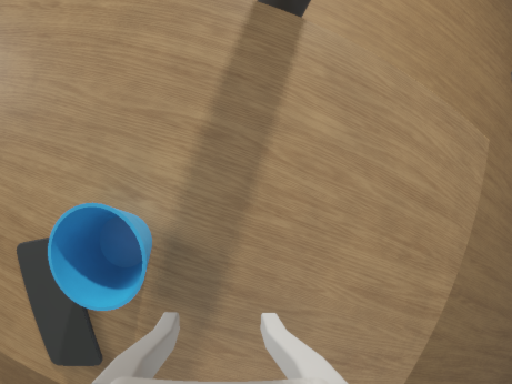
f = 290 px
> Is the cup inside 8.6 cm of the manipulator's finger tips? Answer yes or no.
No.
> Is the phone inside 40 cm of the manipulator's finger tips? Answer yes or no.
Yes.
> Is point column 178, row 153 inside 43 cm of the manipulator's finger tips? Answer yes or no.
Yes.
